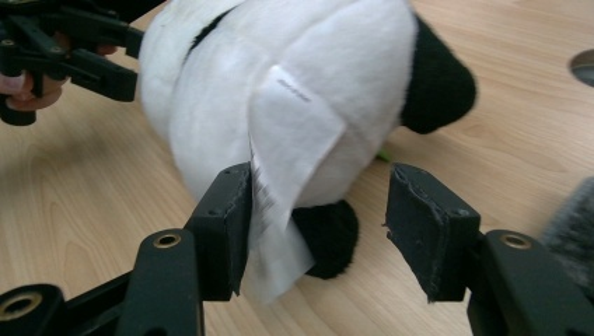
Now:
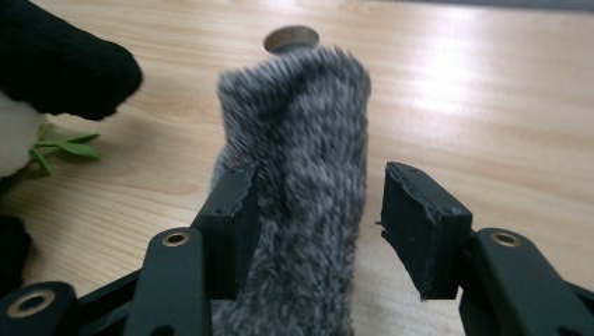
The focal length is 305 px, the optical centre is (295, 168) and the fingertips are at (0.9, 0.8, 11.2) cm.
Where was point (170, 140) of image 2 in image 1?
[463, 161]
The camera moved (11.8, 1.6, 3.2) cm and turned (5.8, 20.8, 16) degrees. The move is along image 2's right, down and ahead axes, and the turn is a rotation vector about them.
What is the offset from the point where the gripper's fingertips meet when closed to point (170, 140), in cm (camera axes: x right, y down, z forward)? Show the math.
In image 1: (463, 161)
Lens distortion: small
Corrected for the turn = (463, 161) rotated by (-5.8, -20.8, -16) degrees = (336, 165)
Shift in x = 336 - 170 = 166 px
Pixels from centre = 336 - 295 = 41 px
Depth = (focal length * move right - pixels from centre * move ahead) / shift = (305 * 11.8 - 41 * 3.2) / 166 = (3599 - 131.2) / 166 = 3467.8 / 166 = 20.9 cm
Right of the camera = (x - centre x) * depth / focal length = (170 - 295) * 20.9 / 305 = -8.6 cm
Down from the camera = (y - centre y) * depth / focal length = (140 - 168) * 20.9 / 305 = -1.9 cm
From the fingertips = (right, down, depth) - fingertips = (-8.6, -1.9, 20.9) - (0.9, 0.8, 11.2) = (-9.5, -2.7, 9.7) cm
Between the fingers? no
